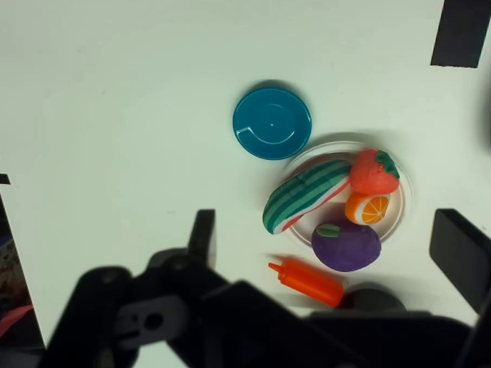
**Determine whether the plate at x=270, y=115 is narrower than 0.049 metres. True or false?**
false

